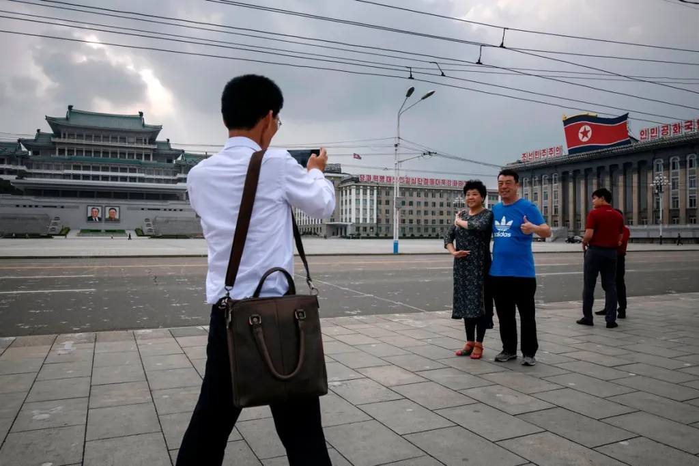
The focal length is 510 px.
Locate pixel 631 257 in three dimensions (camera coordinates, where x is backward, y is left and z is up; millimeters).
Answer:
(-24266, -13464, -1159)

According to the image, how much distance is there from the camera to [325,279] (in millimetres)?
12227

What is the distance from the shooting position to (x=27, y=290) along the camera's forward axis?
381 inches

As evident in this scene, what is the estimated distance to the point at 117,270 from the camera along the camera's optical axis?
543 inches

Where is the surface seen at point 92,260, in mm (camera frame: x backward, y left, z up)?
(-17797, 9013, -970)

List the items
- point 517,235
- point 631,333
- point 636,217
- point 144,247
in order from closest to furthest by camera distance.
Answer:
point 517,235 → point 631,333 → point 144,247 → point 636,217

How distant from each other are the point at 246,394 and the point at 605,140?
2529 inches

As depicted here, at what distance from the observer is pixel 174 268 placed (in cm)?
1434

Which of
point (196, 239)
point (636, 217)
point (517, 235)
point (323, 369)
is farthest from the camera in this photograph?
point (636, 217)

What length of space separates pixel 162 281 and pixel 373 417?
8.98 metres

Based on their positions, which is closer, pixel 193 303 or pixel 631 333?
pixel 631 333

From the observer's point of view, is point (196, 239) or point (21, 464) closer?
point (21, 464)

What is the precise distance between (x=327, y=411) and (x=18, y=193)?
232 feet

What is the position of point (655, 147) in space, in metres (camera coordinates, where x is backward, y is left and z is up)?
(-70.00, -42.23, 11.82)

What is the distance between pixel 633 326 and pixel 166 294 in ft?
25.1

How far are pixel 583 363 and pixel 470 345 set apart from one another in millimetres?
1035

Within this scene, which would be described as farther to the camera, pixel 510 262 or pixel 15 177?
pixel 15 177

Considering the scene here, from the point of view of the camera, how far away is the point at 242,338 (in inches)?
62.7

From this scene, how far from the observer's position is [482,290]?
4773 millimetres

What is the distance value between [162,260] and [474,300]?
49.9 ft

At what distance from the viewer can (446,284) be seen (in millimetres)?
11727

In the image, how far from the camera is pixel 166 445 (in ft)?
9.41

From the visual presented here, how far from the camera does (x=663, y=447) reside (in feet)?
9.40
